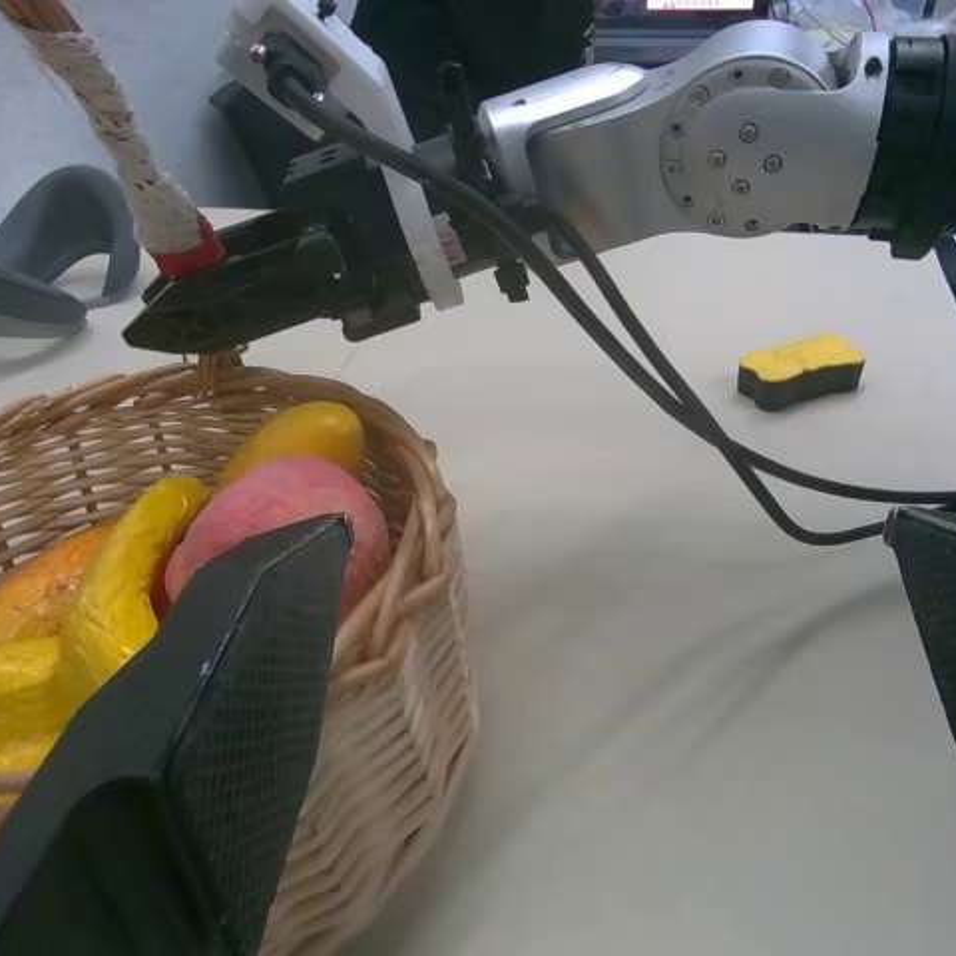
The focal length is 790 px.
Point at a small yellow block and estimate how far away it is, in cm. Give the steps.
Pixel: (803, 369)
Endpoints: (737, 388), (865, 357)
Size in pixels = √((865 − 737)² + (388 − 357)²) = 132 px
True size ≈ 7.2 cm
Depth = focal length × true size ÷ size in pixels = 790 × 7.2 ÷ 132 = 43.1 cm
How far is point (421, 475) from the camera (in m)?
0.227
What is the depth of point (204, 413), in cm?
32.2
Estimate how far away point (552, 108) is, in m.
0.241
